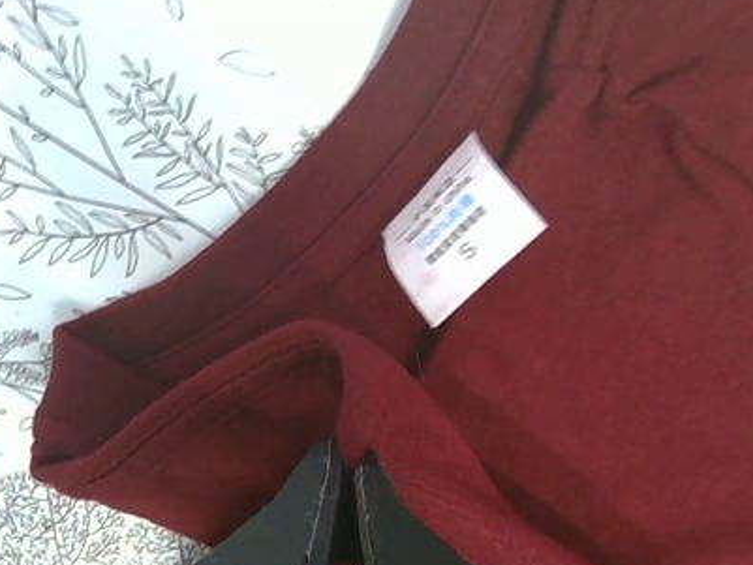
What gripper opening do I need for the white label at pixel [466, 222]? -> approximately 3.1 cm
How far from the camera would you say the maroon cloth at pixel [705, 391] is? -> approximately 20.3 cm
